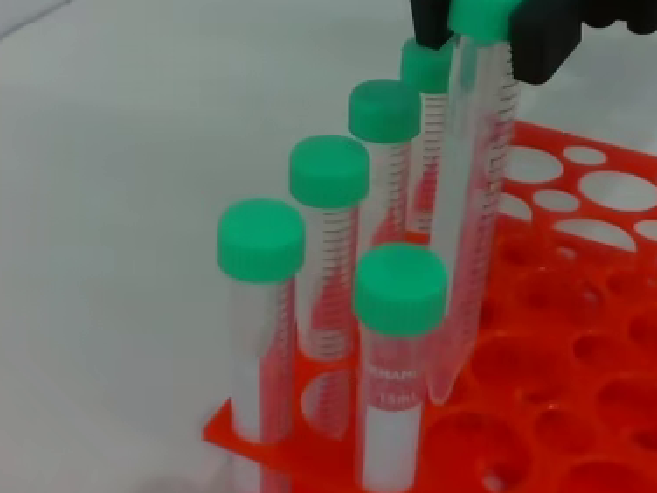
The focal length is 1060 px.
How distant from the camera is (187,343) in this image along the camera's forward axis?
38.0 cm

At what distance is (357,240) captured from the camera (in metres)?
0.288

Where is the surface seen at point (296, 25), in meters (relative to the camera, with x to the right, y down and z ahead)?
(-0.018, -0.126, 0.603)

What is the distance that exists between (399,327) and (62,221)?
24.8 cm

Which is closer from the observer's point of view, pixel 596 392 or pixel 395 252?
pixel 395 252

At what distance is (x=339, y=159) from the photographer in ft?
0.878

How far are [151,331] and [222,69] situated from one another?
0.698 ft

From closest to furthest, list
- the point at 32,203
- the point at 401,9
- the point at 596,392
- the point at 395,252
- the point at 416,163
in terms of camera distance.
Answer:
the point at 395,252 < the point at 596,392 < the point at 416,163 < the point at 32,203 < the point at 401,9

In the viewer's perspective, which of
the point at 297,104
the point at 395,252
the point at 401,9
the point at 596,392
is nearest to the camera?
the point at 395,252

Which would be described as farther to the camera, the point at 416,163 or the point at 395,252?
the point at 416,163

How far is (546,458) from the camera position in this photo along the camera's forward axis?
270 mm

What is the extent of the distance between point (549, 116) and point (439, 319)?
31.5 centimetres

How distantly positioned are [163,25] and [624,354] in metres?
0.373

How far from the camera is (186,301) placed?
0.400m

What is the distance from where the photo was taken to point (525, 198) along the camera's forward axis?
1.256ft

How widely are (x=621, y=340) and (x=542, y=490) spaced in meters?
0.069

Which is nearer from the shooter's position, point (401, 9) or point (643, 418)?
point (643, 418)

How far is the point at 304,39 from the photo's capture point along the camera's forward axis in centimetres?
58.8

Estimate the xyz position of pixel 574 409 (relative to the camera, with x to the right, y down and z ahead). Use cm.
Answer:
(6.5, 4.3, 28.5)

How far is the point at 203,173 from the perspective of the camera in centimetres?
47.2

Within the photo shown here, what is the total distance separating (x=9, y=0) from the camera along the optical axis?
0.575 metres

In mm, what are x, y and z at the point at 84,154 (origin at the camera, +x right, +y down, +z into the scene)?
(-111, -42, 483)

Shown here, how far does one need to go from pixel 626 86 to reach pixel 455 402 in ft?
1.032
